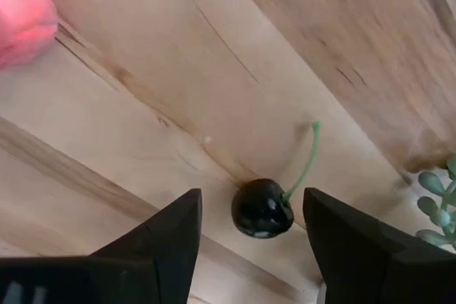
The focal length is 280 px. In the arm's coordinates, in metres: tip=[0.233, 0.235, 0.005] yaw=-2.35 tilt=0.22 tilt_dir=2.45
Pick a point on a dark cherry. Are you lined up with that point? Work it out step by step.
Dark cherry: at (263, 208)
Where the gripper would land: (255, 189)
Offset right in the image ≈ 0.003 m
Offset up in the image ≈ -0.006 m
Image right, in the arm's axes = (cos(yaw), sin(yaw)) = (cos(-2.35), sin(-2.35)) = (-0.703, -0.711)
Image up, in the arm's axes = (-sin(yaw), cos(yaw)) = (0.711, -0.703)
Move = offset right × image right + offset up × image up = 0.003 × (-0.703, -0.711) + (-0.006) × (0.711, -0.703) = (-0.006, 0.002) m
New position = tip + move = (0.233, 0.235) + (-0.006, 0.002) = (0.227, 0.237) m
Distance to move = √((-0.006)² + 0.002²) = 0.006 m
Lined up (within 0.02 m)? 0.006 < 0.02, so yes
